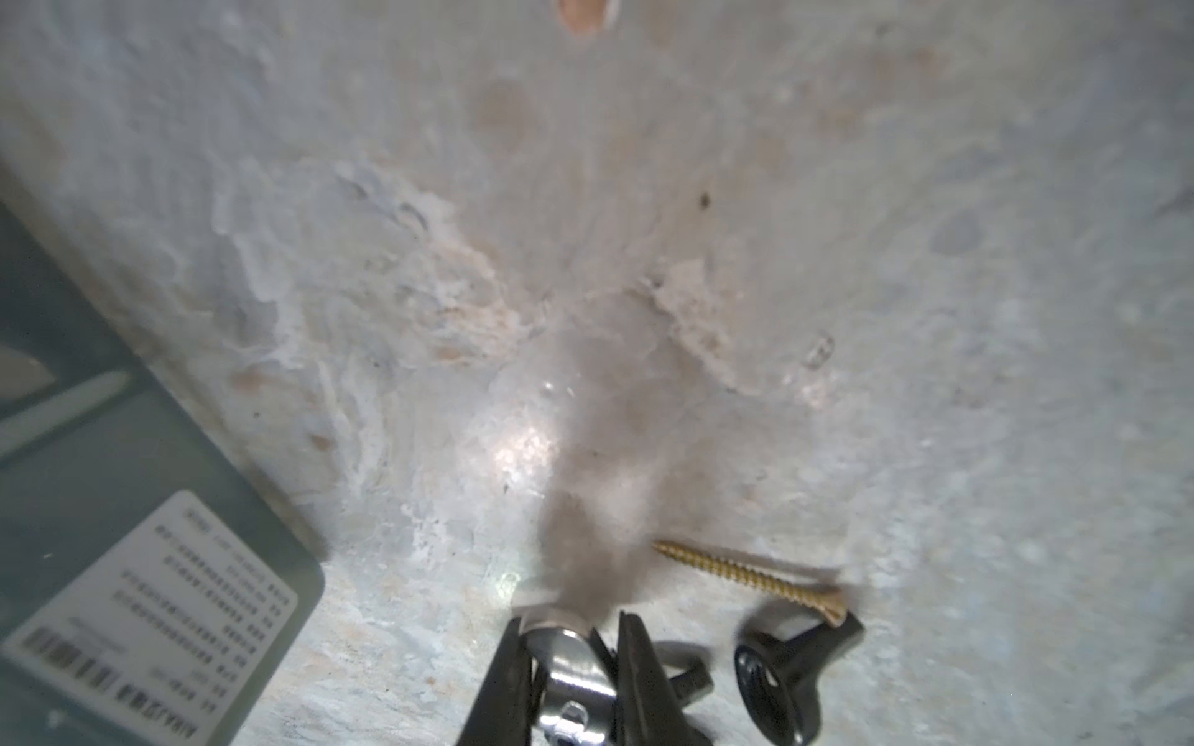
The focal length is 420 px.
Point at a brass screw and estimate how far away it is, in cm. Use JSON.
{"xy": [827, 602], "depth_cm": 8.5}
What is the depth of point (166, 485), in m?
0.079
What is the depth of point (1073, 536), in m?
0.073
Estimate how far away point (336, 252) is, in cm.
6.7
